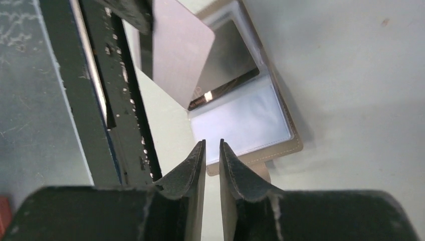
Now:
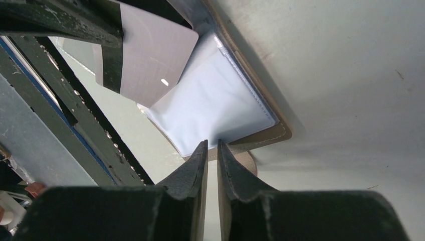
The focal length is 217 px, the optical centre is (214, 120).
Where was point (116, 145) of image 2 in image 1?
[145, 151]
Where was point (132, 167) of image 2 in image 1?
[151, 174]
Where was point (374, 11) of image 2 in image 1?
[352, 83]
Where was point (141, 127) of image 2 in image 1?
[180, 136]
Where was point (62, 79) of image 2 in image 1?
[125, 89]
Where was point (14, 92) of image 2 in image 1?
[62, 92]
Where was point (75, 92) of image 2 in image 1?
[131, 100]
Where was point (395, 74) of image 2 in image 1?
[361, 115]
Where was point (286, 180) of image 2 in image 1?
[290, 186]
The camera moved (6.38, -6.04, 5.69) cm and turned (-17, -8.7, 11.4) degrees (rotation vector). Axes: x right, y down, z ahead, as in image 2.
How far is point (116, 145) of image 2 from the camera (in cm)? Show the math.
In image 1: (145, 151)
Lens distortion: small
Corrected for the turn = (145, 151) rotated by (17, 8.7, -11.4) degrees = (181, 96)
Disparity in x = 181 - 116 = 65 px
Pixels from centre = 181 - 214 = -33 px
Depth = (focal length * move right - pixels from centre * move ahead) / disparity = (217 * 6.38 - (-33) * 5.69) / 65 = (1384.46 - (-187.77)) / 65 = 1572.23 / 65 = 24.2 cm
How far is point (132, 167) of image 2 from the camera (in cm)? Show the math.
In image 1: (151, 174)
Lens distortion: small
Corrected for the turn = (151, 174) rotated by (17, 8.7, -11.4) degrees = (192, 116)
Disparity in x = 192 - 132 = 60 px
Pixels from centre = 192 - 214 = -22 px
Depth = (focal length * move right - pixels from centre * move ahead) / disparity = (217 * 6.38 - (-22) * 5.69) / 60 = (1384.46 - (-125.18)) / 60 = 1509.64 / 60 = 25.2 cm
